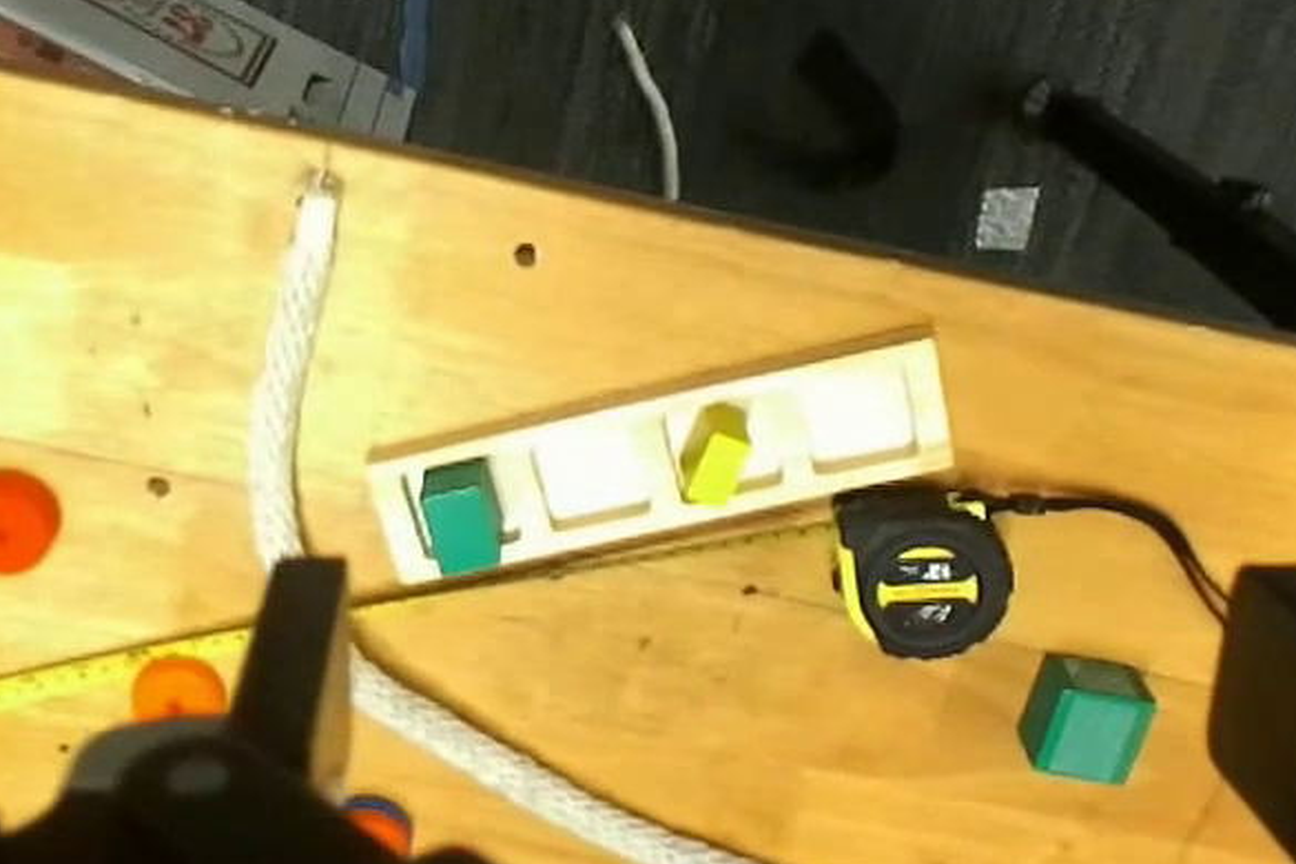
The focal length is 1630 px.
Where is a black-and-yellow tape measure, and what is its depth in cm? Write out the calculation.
Pixel: (922, 577)
Edge pixels: (840, 580), (1013, 570)
Size in the image = √((1013 - 840)² + (580 - 570)²) = 173 px
Physical size ≈ 6.2 cm
Depth = focal length · physical size / size in the image = 1630 · 6.2 / 173 = 58.4 cm
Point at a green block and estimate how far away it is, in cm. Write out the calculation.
Pixel: (1088, 718)
Edge pixels: (1068, 777), (1106, 664)
Size in the image = √((1106 - 1068)² + (777 - 664)²) = 119 px
Physical size ≈ 4.7 cm
Depth = focal length · physical size / size in the image = 1630 · 4.7 / 119 = 64.4 cm
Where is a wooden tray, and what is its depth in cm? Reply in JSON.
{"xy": [597, 468], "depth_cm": 61.5}
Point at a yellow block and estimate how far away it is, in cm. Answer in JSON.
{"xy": [714, 455], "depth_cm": 59.5}
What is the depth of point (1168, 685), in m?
0.645
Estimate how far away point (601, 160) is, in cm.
148.1
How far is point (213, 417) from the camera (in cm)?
62.3
